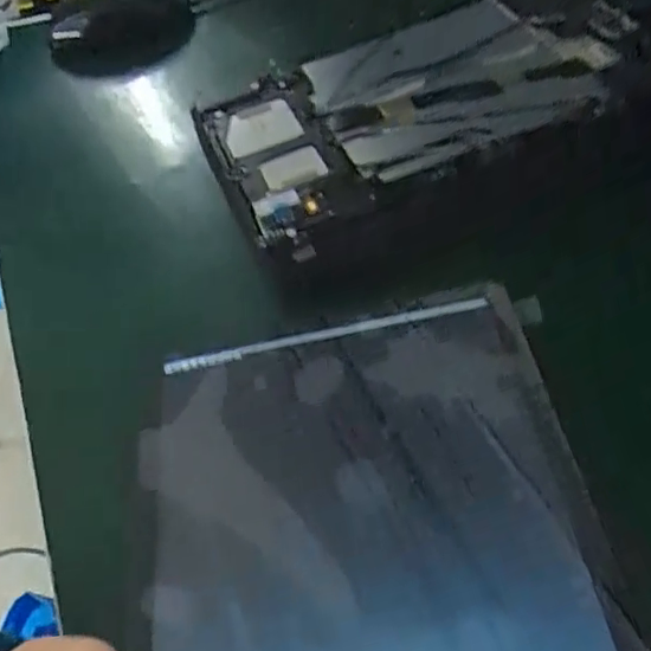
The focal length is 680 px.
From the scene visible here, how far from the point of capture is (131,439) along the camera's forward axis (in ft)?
0.875

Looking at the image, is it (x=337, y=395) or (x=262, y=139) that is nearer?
(x=337, y=395)

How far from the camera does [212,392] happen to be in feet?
0.881

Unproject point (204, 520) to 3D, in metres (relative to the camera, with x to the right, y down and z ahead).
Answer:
(-0.042, 0.067, 0.232)

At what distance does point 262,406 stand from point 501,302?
103 mm

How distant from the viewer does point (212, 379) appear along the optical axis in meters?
0.273

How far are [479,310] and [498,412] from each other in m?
0.046

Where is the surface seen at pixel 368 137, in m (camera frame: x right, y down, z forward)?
(0.023, -0.099, 0.360)

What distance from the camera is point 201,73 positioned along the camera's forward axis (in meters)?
0.599

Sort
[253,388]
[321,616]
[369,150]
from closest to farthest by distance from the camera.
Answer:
[321,616] → [253,388] → [369,150]

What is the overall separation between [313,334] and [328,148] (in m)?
0.124

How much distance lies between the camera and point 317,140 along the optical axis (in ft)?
1.199

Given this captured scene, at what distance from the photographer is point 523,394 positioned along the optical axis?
24.4 centimetres

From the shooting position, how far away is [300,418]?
25.5 cm

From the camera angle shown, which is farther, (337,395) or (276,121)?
(276,121)

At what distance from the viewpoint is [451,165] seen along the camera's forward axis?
1.108 feet

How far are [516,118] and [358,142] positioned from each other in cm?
8.2

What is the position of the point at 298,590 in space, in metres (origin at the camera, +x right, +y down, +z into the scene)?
(-0.009, 0.085, 0.218)

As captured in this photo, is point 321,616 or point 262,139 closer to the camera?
point 321,616

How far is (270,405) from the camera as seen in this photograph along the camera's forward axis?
0.850 feet

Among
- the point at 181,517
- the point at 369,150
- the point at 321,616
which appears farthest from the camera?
the point at 369,150

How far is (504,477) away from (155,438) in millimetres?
131

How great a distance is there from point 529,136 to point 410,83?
0.270ft
